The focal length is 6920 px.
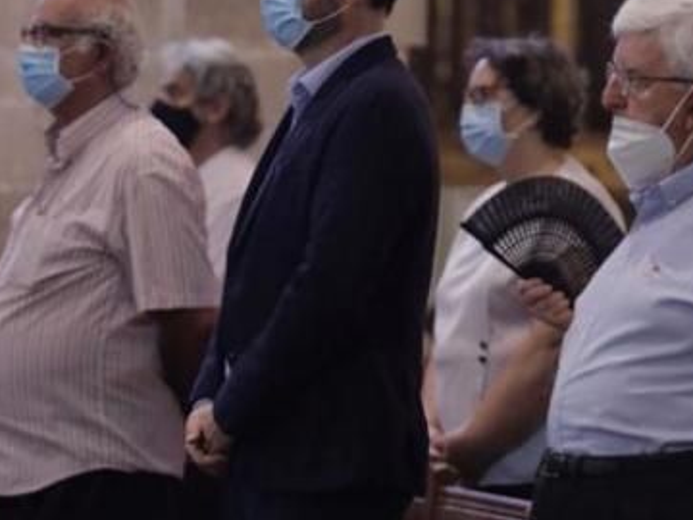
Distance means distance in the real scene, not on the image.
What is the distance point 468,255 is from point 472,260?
5cm

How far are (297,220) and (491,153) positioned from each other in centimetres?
236

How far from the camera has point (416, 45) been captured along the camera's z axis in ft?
54.0

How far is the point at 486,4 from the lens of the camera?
31.7m

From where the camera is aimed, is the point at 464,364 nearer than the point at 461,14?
Yes

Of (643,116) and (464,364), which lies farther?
(464,364)

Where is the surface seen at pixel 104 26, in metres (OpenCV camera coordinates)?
(-0.39, -0.38, 11.10)

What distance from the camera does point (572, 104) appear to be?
471 inches

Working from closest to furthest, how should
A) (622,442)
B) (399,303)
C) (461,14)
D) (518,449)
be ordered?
(622,442), (399,303), (518,449), (461,14)

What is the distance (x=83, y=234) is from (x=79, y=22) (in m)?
0.44

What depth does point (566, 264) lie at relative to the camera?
11.0m

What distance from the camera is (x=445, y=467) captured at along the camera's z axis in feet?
38.2

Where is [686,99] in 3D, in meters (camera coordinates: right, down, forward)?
(0.41, -0.19, 8.27)

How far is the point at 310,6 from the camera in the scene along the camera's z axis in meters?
9.88

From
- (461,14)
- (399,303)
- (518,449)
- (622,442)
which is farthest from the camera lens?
(461,14)

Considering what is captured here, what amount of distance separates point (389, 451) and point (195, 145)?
4.24 m

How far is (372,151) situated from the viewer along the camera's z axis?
9.53 m

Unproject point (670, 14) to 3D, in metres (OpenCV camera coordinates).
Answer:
(0.39, -0.29, 8.31)

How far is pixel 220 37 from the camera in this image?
52.7ft

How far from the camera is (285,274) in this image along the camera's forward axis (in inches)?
380

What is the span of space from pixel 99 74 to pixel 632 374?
3.16 m

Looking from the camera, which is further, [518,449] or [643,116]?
[518,449]

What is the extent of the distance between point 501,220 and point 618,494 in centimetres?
295
